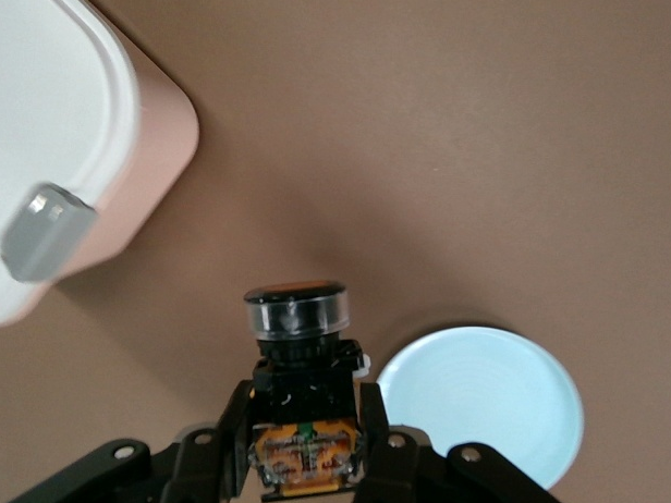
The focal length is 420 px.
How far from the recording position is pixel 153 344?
0.435 m

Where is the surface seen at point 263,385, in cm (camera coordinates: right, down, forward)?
(-2.4, 4.5, 14.0)

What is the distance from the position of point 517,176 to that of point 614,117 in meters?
0.085

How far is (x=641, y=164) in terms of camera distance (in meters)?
0.332

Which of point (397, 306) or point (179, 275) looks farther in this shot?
point (179, 275)

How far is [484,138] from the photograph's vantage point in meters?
0.348

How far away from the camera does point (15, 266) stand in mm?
263

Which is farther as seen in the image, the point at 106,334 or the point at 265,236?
the point at 106,334

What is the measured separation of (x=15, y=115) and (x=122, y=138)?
56 millimetres

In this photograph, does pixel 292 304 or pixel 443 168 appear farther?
pixel 443 168

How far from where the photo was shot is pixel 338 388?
0.450 ft

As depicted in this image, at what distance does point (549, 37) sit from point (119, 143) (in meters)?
0.325

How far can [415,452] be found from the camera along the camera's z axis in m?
0.112

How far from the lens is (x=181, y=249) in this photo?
0.411 m

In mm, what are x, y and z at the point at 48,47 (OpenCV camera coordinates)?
(-159, -113, 234)

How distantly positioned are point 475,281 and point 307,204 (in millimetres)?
164

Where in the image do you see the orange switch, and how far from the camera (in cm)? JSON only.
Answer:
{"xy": [303, 411], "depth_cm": 13.7}

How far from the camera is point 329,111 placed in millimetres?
364
